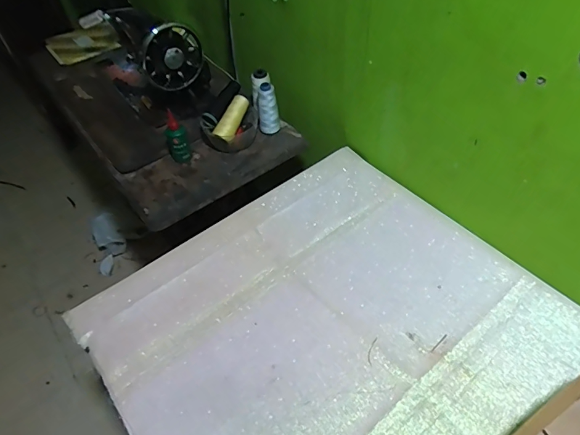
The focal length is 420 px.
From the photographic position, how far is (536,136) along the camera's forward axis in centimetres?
54.3

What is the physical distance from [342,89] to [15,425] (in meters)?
1.31

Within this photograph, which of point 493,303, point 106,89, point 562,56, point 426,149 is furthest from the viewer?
point 106,89

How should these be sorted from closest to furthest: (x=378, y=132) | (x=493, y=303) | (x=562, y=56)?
1. (x=562, y=56)
2. (x=493, y=303)
3. (x=378, y=132)

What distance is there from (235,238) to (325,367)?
0.892ft

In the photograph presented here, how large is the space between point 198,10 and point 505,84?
31.30 inches

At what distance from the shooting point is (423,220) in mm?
746

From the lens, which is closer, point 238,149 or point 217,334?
point 217,334

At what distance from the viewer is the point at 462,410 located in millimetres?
540

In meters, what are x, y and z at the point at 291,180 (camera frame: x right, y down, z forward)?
(0.004, -0.071, 0.818)

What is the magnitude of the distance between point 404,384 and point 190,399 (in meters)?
0.29

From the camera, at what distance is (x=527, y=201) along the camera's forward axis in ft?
1.95

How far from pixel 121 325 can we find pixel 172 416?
171mm

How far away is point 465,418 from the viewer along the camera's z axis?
21.01 inches

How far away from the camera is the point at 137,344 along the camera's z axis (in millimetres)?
628

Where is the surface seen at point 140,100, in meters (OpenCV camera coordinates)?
(-0.346, -0.271, 0.974)

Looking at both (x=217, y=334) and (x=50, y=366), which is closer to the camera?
(x=217, y=334)

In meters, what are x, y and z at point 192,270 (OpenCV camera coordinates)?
(-0.162, 0.089, 0.700)

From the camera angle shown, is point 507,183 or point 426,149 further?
point 426,149

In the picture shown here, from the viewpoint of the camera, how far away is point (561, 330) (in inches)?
23.37

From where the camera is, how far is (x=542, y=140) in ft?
1.77

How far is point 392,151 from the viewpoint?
0.80 meters

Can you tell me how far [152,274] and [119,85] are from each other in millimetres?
533
